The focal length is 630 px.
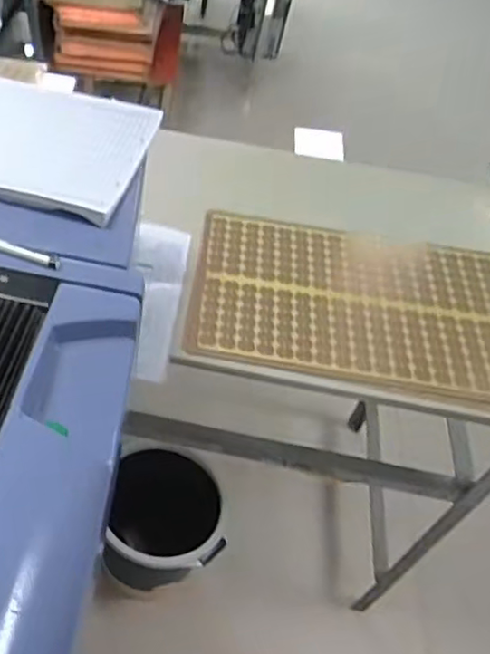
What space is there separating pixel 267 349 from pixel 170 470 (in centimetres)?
48.2

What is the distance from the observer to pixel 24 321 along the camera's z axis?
51.0cm

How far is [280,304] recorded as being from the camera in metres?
0.906

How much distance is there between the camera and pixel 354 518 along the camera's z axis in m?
1.403

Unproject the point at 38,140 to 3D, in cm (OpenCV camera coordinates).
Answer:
(-23.1, -20.6, 68.2)

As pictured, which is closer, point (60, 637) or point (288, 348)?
point (60, 637)

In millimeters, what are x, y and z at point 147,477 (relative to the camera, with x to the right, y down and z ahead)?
(-201, 310, 1245)

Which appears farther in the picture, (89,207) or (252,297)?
(252,297)

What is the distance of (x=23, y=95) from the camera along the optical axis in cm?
74.5

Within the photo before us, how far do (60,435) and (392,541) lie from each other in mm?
1028

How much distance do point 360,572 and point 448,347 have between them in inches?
26.44

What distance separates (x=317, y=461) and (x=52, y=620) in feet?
2.118

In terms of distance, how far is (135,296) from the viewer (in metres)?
0.561

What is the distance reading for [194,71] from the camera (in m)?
2.777

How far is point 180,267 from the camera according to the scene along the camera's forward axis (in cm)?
90.8

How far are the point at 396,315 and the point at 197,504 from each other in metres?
0.525

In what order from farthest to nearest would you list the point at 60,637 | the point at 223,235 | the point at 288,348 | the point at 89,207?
the point at 223,235, the point at 288,348, the point at 89,207, the point at 60,637

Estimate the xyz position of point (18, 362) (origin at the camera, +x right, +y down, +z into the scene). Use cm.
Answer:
(-18.3, 2.9, 48.0)

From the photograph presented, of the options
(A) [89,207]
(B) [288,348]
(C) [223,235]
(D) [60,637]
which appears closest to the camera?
(D) [60,637]

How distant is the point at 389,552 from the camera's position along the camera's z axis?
4.314 ft

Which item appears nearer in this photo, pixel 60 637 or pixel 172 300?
pixel 60 637

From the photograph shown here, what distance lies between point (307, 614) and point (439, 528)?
1.781 feet

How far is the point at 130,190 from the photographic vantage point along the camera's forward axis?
25.71 inches
